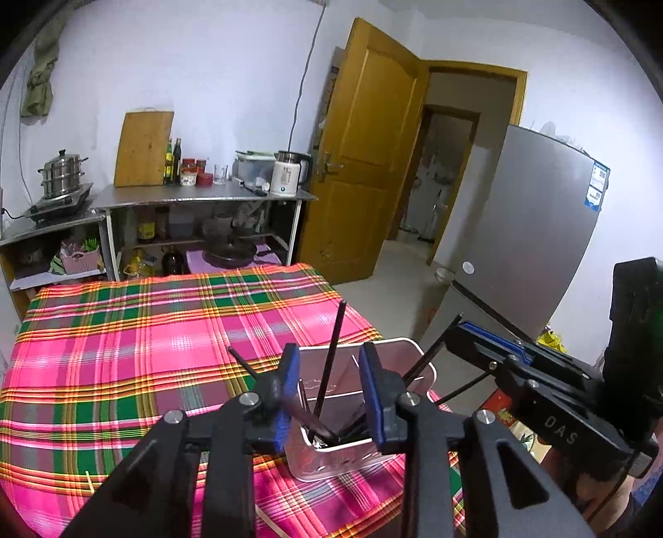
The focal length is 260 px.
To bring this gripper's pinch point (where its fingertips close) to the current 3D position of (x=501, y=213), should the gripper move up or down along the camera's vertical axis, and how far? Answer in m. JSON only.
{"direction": "up", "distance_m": 0.322}

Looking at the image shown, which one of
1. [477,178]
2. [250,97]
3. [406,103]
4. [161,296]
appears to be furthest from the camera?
[477,178]

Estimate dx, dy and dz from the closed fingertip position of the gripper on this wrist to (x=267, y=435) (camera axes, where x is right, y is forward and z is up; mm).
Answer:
(-18, -63, -12)

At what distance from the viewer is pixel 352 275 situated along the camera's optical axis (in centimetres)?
210.0

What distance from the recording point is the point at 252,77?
3.695ft

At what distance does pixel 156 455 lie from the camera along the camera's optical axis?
4.8 centimetres

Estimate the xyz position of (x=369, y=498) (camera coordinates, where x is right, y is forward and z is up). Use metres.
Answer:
(0.050, 0.221, -0.255)

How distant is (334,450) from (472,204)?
290.3 centimetres

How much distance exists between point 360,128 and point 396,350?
152.3cm

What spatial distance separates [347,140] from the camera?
137.7 cm

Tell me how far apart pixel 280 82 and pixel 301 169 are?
0.707 meters

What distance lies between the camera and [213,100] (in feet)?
3.587

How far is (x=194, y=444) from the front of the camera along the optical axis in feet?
0.199

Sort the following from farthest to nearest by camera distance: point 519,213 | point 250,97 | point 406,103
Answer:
point 406,103 → point 250,97 → point 519,213

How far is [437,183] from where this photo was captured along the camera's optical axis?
3.462m

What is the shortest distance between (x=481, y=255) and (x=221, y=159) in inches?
59.29

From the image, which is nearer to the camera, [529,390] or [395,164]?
[529,390]

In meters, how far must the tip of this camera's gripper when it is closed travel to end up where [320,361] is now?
0.130

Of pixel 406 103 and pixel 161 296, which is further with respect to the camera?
pixel 406 103

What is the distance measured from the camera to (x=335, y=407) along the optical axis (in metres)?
0.225

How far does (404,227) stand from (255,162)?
272.5cm

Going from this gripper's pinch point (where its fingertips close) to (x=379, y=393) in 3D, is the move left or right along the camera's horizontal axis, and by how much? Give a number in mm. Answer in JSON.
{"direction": "right", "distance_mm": 19}

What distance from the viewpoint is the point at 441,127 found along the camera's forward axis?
2.672 meters

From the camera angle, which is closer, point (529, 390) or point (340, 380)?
point (529, 390)

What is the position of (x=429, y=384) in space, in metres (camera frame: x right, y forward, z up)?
(0.112, 0.250, -0.110)

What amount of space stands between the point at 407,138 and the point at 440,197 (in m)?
2.273

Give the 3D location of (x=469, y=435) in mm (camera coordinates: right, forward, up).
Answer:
(46, 63, -49)
